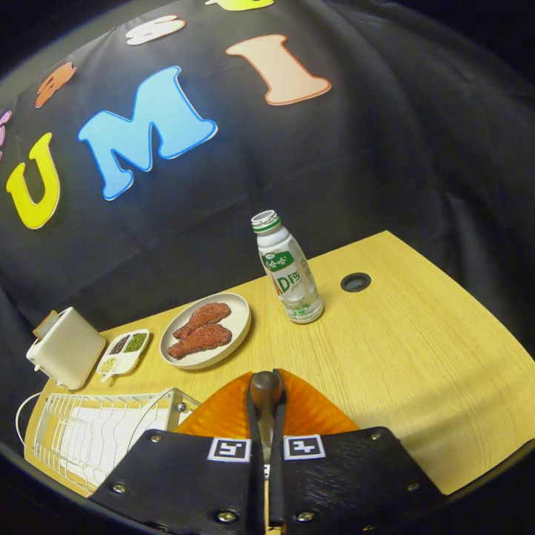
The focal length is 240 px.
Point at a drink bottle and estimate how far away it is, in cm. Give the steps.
Position in the image: (289, 267)
Edge pixels: (268, 275), (306, 258)
Span in the image = √((306 − 268)² + (275 − 258)²) = 42 px
Actual span ≈ 5.5 cm
Distance = focal length × actual span ÷ span in the image = 240 × 5.5 ÷ 42 = 31.4 cm
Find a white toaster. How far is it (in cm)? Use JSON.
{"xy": [66, 348], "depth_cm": 42.1}
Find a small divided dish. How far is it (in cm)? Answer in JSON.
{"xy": [123, 351], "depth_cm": 49.1}
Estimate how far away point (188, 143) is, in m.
0.437
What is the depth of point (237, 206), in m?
0.512
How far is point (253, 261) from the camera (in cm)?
57.8
